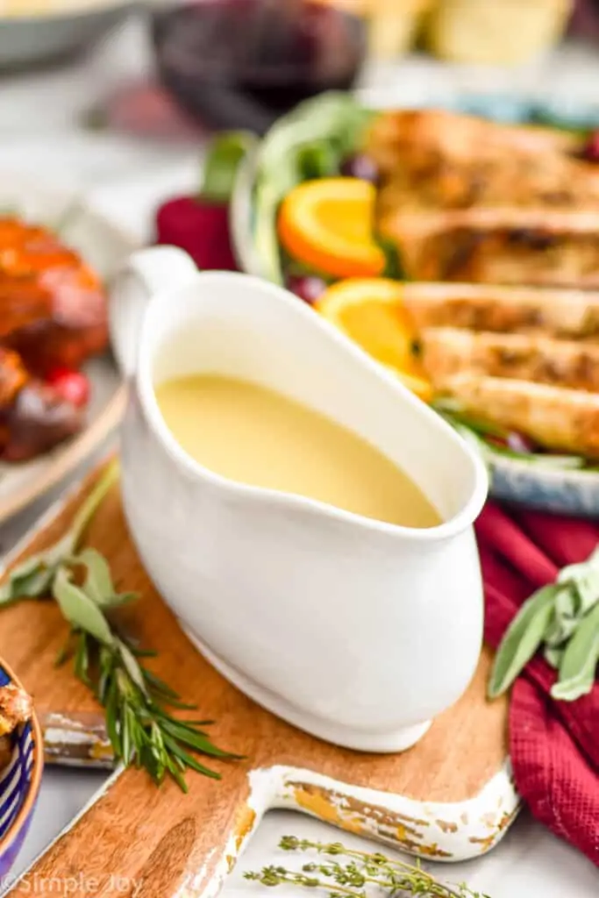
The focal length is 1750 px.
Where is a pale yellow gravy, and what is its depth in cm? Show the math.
Pixel: (288, 450)
Edge pixels: (156, 390), (439, 520)
Size in pixels = √((439 − 156)² + (520 − 390)²) = 311 px
True size ≈ 11.0 cm
Distance from the camera = focal length × true size / size in pixels = 1750 × 11.0 / 311 = 61.9 cm
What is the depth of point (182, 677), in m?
0.624
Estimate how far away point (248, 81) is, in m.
0.977
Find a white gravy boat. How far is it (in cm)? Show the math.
Pixel: (287, 552)
Edge pixels: (150, 251), (419, 736)
Size in pixels = √((419 − 150)² + (736 − 251)²) = 555 px
True size ≈ 18.4 cm
Distance from the camera = focal length × true size / size in pixels = 1750 × 18.4 / 555 = 58.0 cm
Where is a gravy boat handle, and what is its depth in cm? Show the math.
Pixel: (141, 294)
Edge pixels: (117, 363), (169, 246)
Size in pixels = √((169 − 117)² + (363 − 246)²) = 128 px
True size ≈ 4.8 cm
Distance from the camera = focal length × true size / size in pixels = 1750 × 4.8 / 128 = 65.6 cm
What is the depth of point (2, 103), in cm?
108.7
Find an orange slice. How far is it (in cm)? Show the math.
Pixel: (377, 326)
Edge pixels: (339, 281), (432, 396)
Size in pixels = √((432 − 339)² + (396 − 281)²) = 148 px
True size ≈ 6.3 cm
Distance from the camera = focal length × true size / size in pixels = 1750 × 6.3 / 148 = 74.5 cm
